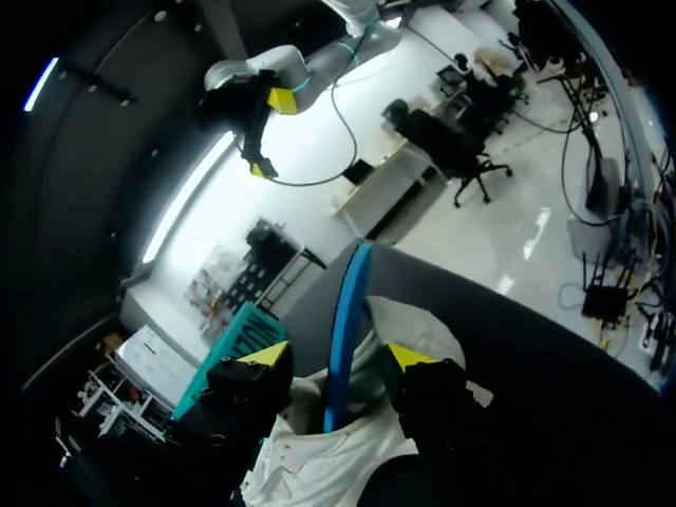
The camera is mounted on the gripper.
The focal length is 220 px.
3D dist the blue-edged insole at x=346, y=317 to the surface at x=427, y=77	14 ft.
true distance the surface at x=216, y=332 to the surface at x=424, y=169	13 ft.
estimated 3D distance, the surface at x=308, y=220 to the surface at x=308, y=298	8 ft.
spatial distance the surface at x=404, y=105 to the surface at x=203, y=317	13 ft.
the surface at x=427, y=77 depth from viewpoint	9 ft.
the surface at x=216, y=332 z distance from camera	10 ft.
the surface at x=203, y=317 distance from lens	10 ft.
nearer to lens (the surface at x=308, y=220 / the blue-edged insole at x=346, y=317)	The blue-edged insole at x=346, y=317.
